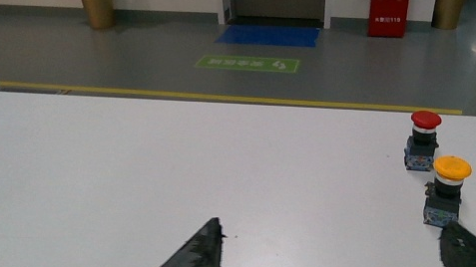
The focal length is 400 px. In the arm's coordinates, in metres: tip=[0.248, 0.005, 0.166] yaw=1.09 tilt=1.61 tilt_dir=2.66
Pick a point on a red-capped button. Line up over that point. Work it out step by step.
Red-capped button: at (423, 138)
Going straight down, the gripper lands: below the image
Gap right in the image ≈ 0.151 m
Gap up in the image ≈ 0.368 m
Image right, in the arm's axes = (cos(yaw), sin(yaw)) = (cos(1.09), sin(1.09)) = (0.462, 0.887)
Image up, in the arm's axes = (-sin(yaw), cos(yaw)) = (-0.887, 0.462)
Move = gap right × image right + gap up × image up = 0.151 × (0.462, 0.887) + 0.368 × (-0.887, 0.462) = (-0.257, 0.304) m
Target = tip + move = (0.248, 0.005) + (-0.257, 0.304) = (-0.009, 0.309) m
Distance to move = √((-0.257)² + 0.304²) = 0.398 m
Already lined up (within 0.02 m)? 0.398 ≥ 0.02, so no
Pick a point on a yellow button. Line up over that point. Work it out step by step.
Yellow button: at (450, 187)
Going straight down, the gripper lands: below the image
Gap right in the image ≈ 0.148 m
Gap up in the image ≈ 0.259 m
Image right, in the arm's axes = (cos(yaw), sin(yaw)) = (cos(1.09), sin(1.09)) = (0.462, 0.887)
Image up, in the arm's axes = (-sin(yaw), cos(yaw)) = (-0.887, 0.462)
Move = gap right × image right + gap up × image up = 0.148 × (0.462, 0.887) + 0.259 × (-0.887, 0.462) = (-0.161, 0.251) m
Target = tip + move = (0.248, 0.005) + (-0.161, 0.251) = (0.087, 0.256) m
Distance to move = √((-0.161)² + 0.251²) = 0.298 m
Already lined up (within 0.02 m)? 0.298 ≥ 0.02, so no
